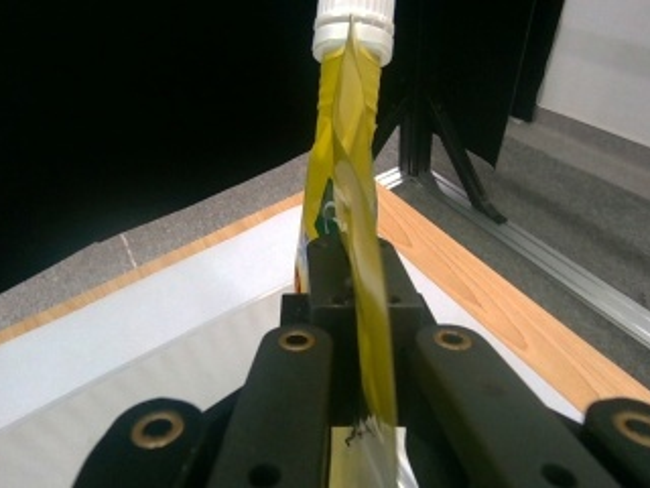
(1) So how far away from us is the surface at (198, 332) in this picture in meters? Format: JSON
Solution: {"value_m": 0.26}
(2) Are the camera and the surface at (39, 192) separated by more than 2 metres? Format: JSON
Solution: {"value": false}
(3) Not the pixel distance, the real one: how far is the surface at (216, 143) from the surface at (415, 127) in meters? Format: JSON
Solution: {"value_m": 0.63}
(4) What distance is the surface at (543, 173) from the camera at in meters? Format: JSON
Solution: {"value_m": 1.54}
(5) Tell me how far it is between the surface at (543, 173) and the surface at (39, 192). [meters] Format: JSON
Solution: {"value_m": 1.54}
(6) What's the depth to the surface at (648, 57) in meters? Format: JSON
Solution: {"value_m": 1.35}
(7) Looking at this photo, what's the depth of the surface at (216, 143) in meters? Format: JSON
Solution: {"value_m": 1.29}
